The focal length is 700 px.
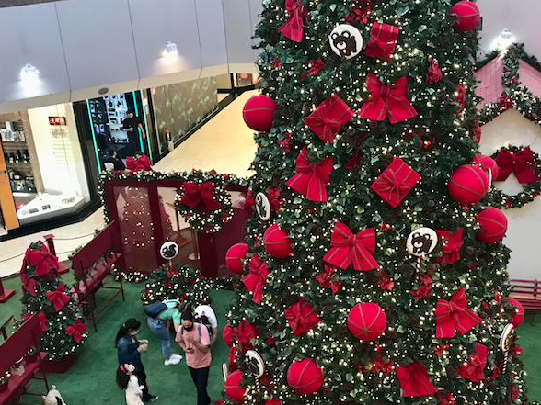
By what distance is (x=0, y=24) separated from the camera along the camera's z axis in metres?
11.4

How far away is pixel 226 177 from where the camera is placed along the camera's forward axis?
1042 cm

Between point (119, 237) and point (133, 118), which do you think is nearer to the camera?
point (119, 237)

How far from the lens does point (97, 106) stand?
15.2 m

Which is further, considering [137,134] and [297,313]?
[137,134]

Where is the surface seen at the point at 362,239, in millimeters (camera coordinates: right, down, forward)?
(695, 277, 5208)

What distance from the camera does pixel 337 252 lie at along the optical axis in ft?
17.3

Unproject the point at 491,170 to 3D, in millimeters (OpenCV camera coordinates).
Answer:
(1898, -275, 5950)

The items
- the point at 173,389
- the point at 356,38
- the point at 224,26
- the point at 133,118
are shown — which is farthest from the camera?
the point at 133,118

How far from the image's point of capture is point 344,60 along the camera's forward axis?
5.11 m

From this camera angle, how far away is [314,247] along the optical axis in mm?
5434

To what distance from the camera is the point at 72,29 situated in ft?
39.5

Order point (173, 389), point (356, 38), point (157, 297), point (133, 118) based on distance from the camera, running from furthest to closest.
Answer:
point (133, 118) > point (157, 297) > point (173, 389) > point (356, 38)

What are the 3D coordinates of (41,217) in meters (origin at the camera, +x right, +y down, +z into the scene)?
(-4.60, 0.31, 14.20)

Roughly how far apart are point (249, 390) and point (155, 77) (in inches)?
325

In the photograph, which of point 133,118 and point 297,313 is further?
point 133,118

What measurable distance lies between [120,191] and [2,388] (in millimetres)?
3927

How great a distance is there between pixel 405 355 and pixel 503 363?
123 cm

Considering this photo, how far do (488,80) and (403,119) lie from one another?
537 cm

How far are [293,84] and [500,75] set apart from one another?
5369 millimetres

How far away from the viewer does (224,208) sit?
411 inches

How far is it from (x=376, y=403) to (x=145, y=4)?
9201mm

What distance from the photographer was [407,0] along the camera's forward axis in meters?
5.00
